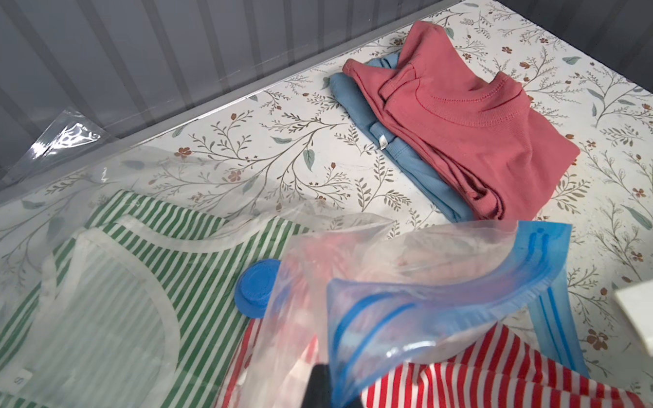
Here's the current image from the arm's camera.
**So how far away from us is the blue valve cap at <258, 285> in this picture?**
Approx. 28.2 centimeters

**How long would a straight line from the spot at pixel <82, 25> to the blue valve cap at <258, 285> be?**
Approx. 30.6 centimeters

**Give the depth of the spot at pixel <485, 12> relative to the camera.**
Approx. 56.3 centimeters

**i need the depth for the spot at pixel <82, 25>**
Approx. 33.0 centimeters

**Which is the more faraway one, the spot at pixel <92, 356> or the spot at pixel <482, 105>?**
The spot at pixel <482, 105>

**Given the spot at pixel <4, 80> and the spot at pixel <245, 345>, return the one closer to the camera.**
The spot at pixel <245, 345>

